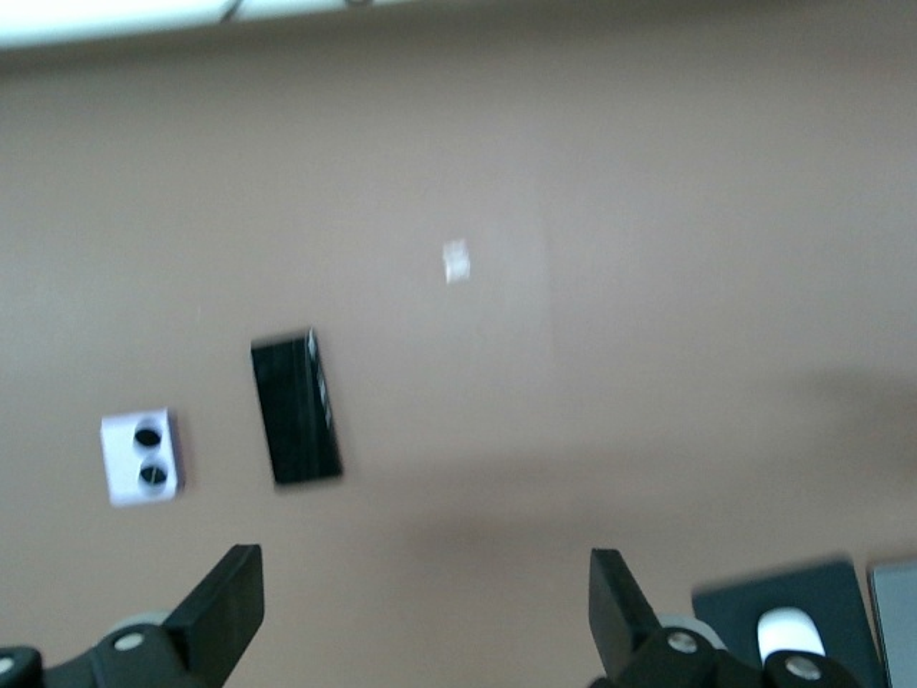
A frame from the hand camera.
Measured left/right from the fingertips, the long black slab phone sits 162mm to the left.
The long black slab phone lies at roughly 577mm from the camera.
